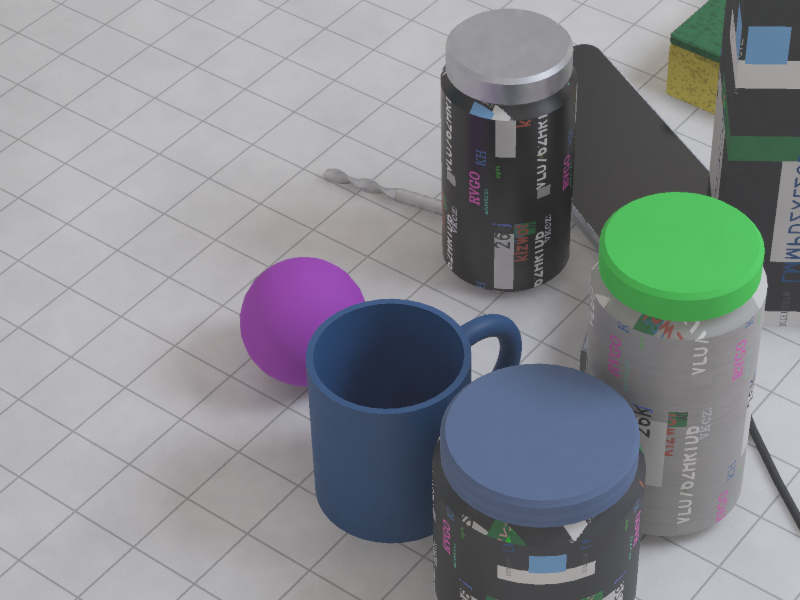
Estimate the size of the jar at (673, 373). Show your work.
True size ≈ 14.9 cm
Endpoints: (665, 535), (683, 192)
Size in the image = √((683 − 665)² + (535 − 192)²) = 343 px
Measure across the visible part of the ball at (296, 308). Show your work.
True size ≈ 5.6 cm
Endpoints: (258, 366), (328, 262)
Size in the image = √((328 − 258)² + (366 − 262)²) = 125 px
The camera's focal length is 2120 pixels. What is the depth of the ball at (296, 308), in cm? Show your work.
Distance = focal length × true size / size in the image = 2120 × 5.6 / 125 = 95.0 cm
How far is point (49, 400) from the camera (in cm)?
97.3
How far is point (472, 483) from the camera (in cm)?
80.2
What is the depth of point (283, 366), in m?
0.945
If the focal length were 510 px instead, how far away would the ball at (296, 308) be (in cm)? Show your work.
Distance = focal length × true size / size in the image = 510 × 5.6 / 125 = 22.8 cm
